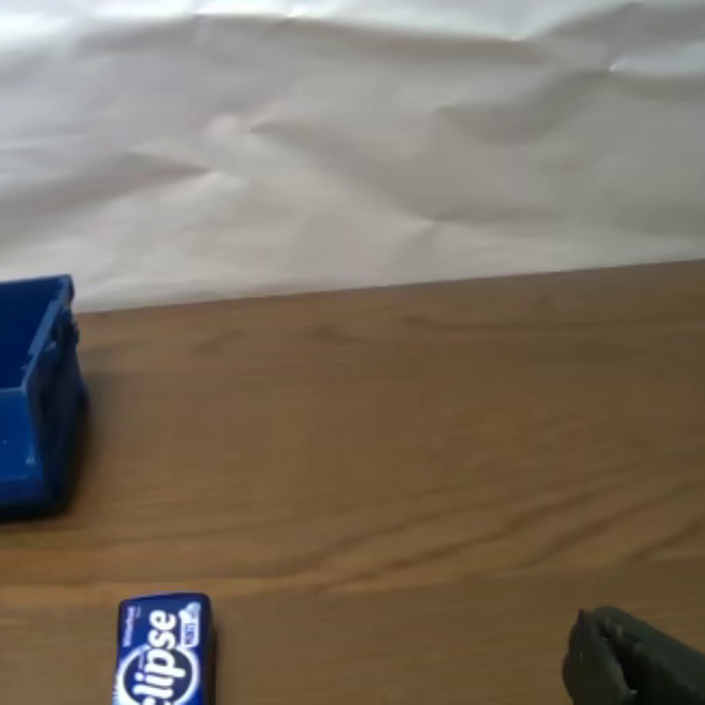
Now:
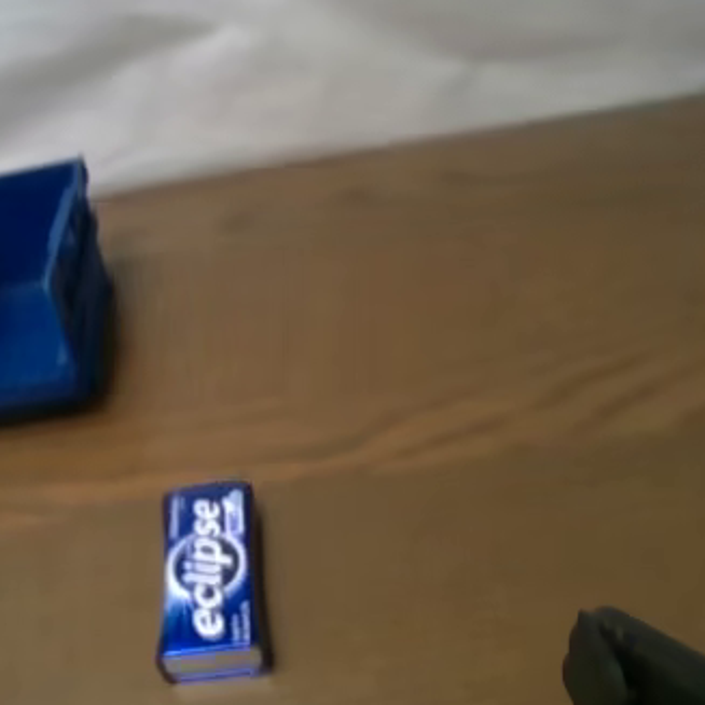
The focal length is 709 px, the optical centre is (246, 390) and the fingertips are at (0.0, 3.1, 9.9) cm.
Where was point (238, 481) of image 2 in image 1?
[196, 594]
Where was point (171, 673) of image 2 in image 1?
out of view
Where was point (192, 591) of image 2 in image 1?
[142, 704]
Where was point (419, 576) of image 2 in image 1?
[372, 700]
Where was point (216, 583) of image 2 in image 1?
[167, 697]
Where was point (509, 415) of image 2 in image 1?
[464, 543]
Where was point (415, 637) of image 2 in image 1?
out of view
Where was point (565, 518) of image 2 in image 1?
[516, 646]
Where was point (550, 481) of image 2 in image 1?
[502, 610]
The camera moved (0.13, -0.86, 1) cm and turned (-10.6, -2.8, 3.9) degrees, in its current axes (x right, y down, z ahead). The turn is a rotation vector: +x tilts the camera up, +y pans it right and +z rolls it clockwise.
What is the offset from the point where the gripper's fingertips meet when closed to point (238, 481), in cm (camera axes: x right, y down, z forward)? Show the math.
Same point in image 1: (196, 594)
Lens distortion: small
Without the rotation = (196, 594) rotated by (10.6, 2.8, -3.9) degrees = (241, 459)
Parallax in y = 459 - 481 = -22 px
Pixels from centre = 459 - 390 = 69 px
Depth = (focal length · move down - pixels from centre · move ahead) / parallax = (709 · (-0.86) - 69 · 1) / (-22) = (-609.74 - 69) / (-22) = -678.74 / (-22) = 30.9 cm
Right of the camera = (x - centre x) · depth / focal length = (238 - 246) · 30.9 / 709 = -0.3 cm
Down from the camera = (y - centre y) · depth / focal length = (481 - 390) · 30.9 / 709 = 4.0 cm
Offset = (right, down, depth) - fingertips = (-0.3, 4.0, 30.9) - (0.0, 3.1, 9.9) = (-0.3, 0.9, 21.0) cm
Between the fingers? no
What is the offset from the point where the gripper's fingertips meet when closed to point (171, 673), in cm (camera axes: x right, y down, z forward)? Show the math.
Same point in image 1: out of view, so can't triangulate
Depth ≈ 25.7 cm
Right of the camera = (x - centre x) · depth / focal length = (171 - 246) · 25.7 / 709 = -2.7 cm
Down from the camera = (y - centre y) · depth / focal length = (673 - 390) · 25.7 / 709 = 10.3 cm
Offset = (right, down, depth) - fingertips = (-2.7, 10.3, 25.7) - (0.0, 3.1, 9.9) = (-2.7, 7.2, 15.8) cm
Between the fingers? no
